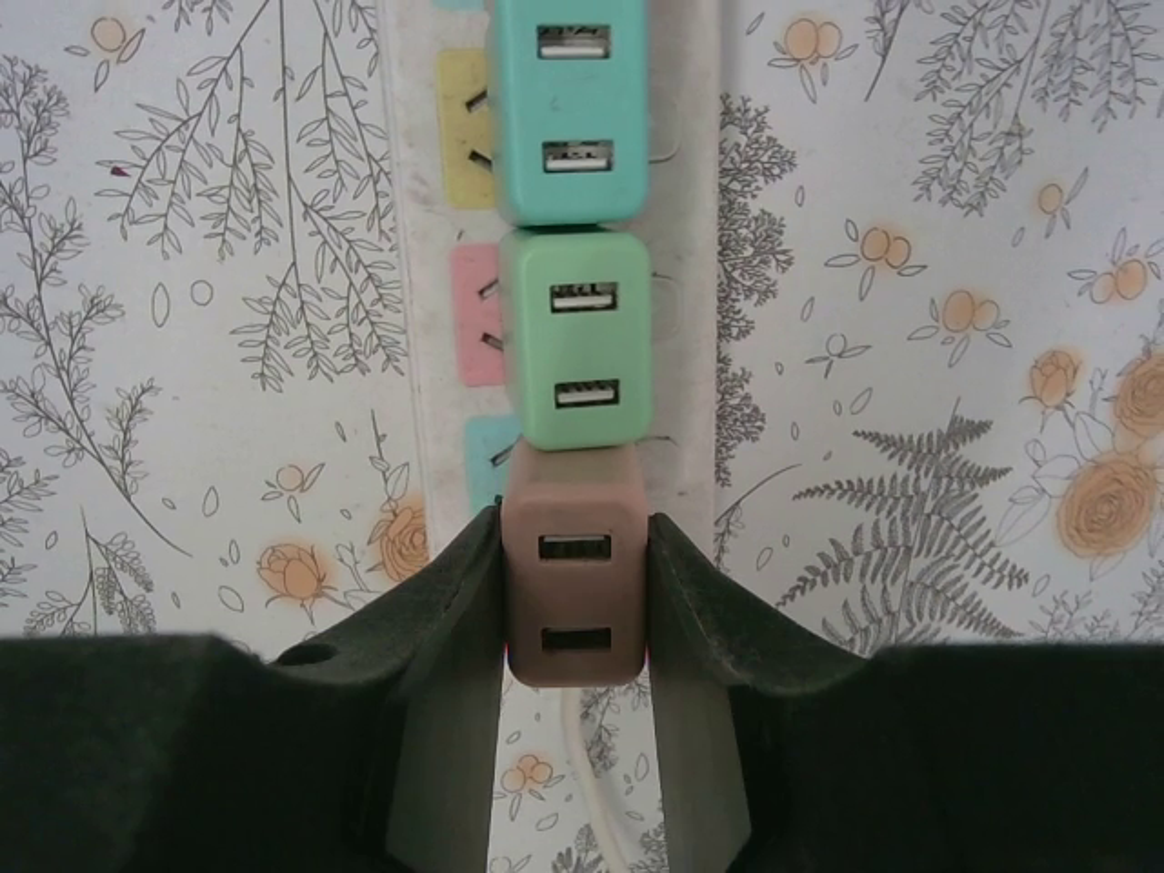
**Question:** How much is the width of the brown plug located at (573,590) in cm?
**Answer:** 2 cm.

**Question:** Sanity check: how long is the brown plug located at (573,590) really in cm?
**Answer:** 4 cm.

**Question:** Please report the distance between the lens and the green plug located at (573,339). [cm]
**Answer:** 13 cm.

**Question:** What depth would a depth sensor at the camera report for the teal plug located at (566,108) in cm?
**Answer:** 12 cm.

